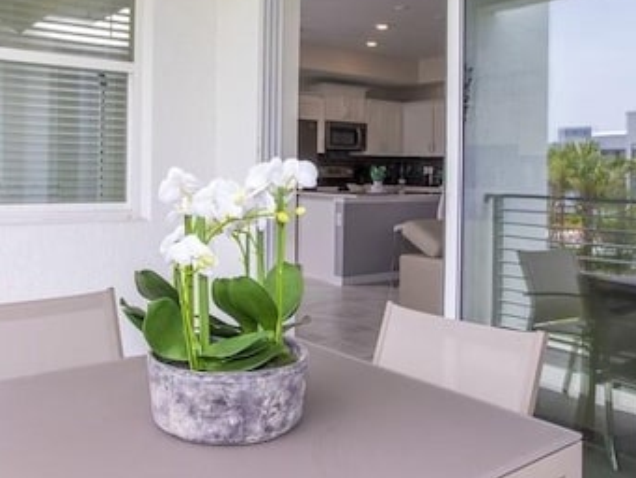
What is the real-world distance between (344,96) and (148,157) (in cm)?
561

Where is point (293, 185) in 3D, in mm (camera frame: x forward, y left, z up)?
(1063, 42, 91)

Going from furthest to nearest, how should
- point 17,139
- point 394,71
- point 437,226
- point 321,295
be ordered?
point 394,71, point 321,295, point 437,226, point 17,139

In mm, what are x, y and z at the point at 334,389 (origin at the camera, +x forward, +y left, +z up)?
(1386, -32, -311)

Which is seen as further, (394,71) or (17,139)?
(394,71)

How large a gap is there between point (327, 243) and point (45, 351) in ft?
16.3

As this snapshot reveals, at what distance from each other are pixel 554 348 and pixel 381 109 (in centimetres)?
719

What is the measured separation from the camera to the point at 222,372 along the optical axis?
105 cm

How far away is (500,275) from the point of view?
2.22 meters

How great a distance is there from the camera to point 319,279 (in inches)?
264

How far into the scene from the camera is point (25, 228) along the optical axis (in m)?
2.80

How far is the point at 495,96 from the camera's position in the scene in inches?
84.8

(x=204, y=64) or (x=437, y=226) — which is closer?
(x=204, y=64)

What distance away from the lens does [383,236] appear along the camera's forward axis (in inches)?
263

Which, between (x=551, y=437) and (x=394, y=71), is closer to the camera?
(x=551, y=437)

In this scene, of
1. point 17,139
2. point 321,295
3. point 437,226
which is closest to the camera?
point 17,139

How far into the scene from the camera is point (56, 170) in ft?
9.79

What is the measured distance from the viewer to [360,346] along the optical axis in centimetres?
427

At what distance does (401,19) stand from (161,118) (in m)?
3.90

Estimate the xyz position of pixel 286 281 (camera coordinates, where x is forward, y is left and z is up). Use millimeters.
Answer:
(1132, 57, -71)

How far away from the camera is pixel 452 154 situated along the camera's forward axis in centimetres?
230

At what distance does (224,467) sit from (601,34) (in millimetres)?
1592

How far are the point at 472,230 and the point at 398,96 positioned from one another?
24.7 feet
